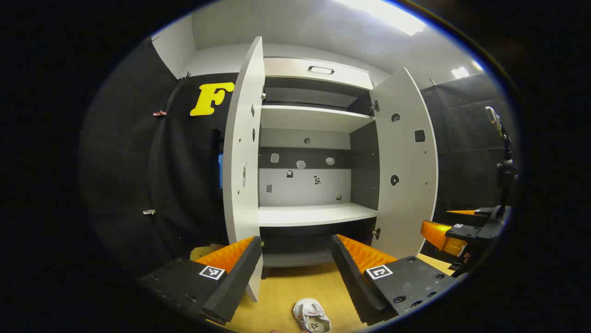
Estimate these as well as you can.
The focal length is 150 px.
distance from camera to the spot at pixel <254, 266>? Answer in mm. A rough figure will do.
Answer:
107 mm
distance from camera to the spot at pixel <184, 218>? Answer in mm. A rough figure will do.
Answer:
671 mm
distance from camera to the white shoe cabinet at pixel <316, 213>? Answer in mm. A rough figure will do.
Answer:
534 mm
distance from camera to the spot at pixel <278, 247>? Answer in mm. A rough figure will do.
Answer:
550 mm
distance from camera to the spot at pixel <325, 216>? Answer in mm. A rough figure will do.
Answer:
505 mm
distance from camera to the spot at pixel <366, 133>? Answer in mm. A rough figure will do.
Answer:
609 mm
